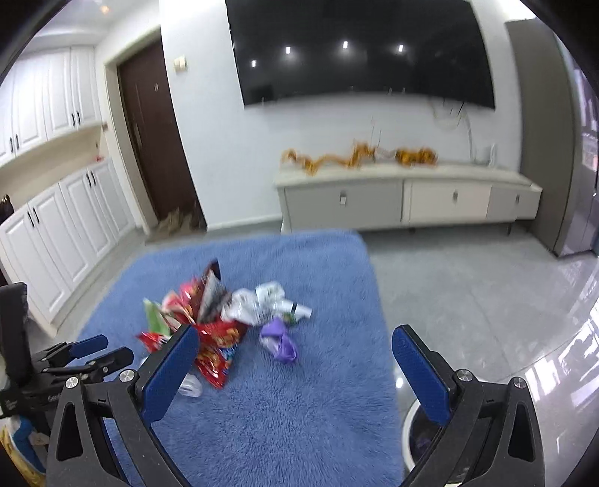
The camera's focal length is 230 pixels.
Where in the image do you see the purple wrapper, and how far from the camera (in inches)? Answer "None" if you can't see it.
(x=279, y=339), 10 inches
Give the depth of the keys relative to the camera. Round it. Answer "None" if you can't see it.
None
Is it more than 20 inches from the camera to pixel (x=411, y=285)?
yes
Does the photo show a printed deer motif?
no
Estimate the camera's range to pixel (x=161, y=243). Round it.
68 inches, roughly.
